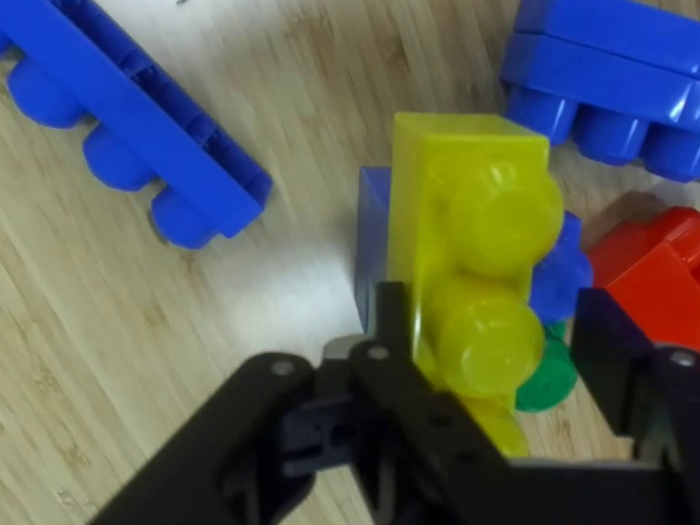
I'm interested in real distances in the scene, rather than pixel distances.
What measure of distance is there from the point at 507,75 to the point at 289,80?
3.30 inches

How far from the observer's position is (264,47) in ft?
0.769

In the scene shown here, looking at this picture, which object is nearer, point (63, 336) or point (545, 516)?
point (545, 516)

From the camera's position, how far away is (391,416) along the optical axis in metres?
0.099

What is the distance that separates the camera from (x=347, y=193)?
258mm

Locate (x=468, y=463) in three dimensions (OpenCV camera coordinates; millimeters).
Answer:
(17, 28, 86)

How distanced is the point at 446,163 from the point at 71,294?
0.188m

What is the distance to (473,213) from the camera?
13.4 centimetres

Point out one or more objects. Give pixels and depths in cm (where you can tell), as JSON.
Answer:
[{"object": "green stud", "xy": [547, 376]}, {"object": "blue stud", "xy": [560, 275], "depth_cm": 17.3}]

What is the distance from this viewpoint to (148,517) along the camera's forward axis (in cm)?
8.4

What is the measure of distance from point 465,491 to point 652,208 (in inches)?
9.26

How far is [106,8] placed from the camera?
22.5 cm

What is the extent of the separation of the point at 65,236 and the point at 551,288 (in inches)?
7.42

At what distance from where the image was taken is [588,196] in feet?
0.882

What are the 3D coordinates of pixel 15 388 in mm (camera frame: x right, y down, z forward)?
(-143, 54, 278)

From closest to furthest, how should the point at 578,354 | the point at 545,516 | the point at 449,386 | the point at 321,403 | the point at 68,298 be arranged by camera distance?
the point at 545,516 → the point at 321,403 → the point at 449,386 → the point at 578,354 → the point at 68,298

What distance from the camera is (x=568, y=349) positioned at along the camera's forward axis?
0.624ft

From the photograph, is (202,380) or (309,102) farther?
(202,380)
